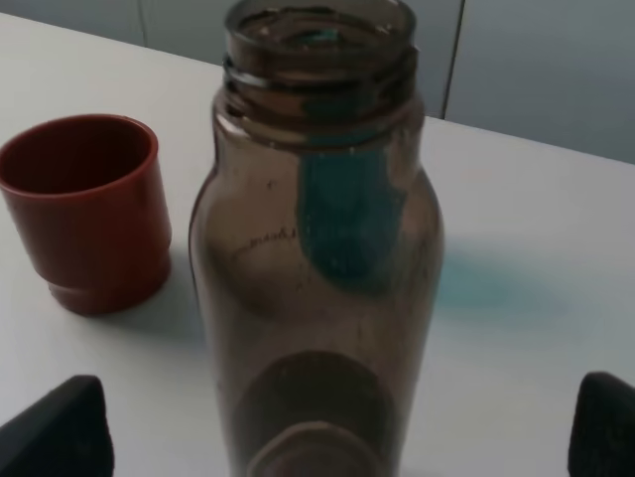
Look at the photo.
[request] Can you see if the red cup at (x=63, y=214) is left of the fingertips? (yes/no)
[reply] yes
[request] Along the tool's pointing axis, how far past the tip is the red cup at (x=63, y=214)? Answer in cm. Digits only.
[reply] 16.7
